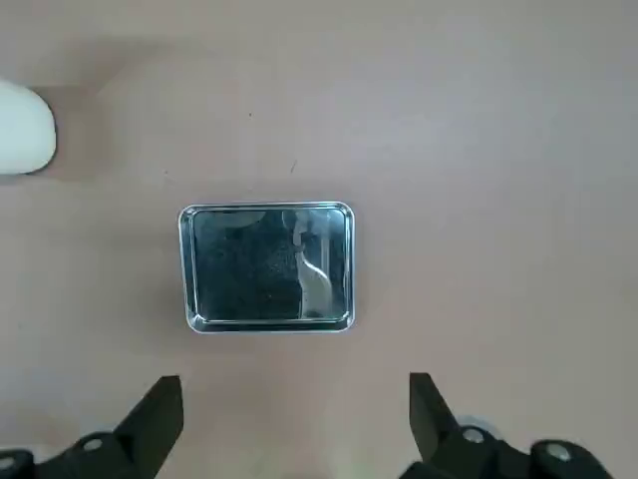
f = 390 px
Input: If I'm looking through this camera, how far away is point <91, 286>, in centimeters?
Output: 61.9 centimeters
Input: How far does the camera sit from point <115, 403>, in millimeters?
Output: 654 millimeters
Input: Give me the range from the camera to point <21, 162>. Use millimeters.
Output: 525 millimeters
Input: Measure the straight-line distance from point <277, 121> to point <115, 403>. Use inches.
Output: 21.4 inches
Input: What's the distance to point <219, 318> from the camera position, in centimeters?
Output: 61.9 centimeters
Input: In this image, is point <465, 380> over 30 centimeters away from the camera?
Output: Yes
